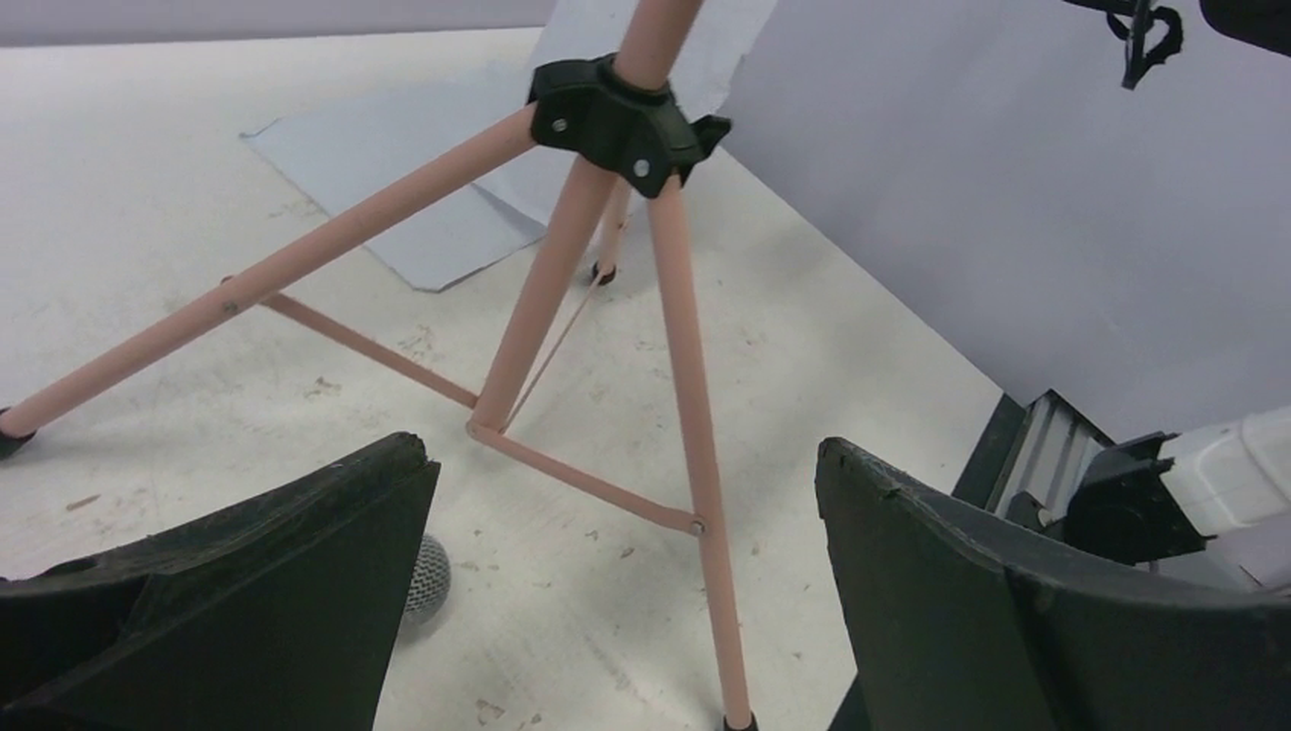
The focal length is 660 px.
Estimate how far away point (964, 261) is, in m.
0.753
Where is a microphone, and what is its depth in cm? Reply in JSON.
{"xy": [433, 574], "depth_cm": 31.0}
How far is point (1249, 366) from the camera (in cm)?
63.4
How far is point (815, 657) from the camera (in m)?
0.417
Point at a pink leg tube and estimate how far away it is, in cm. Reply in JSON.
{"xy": [504, 140], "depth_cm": 22.3}
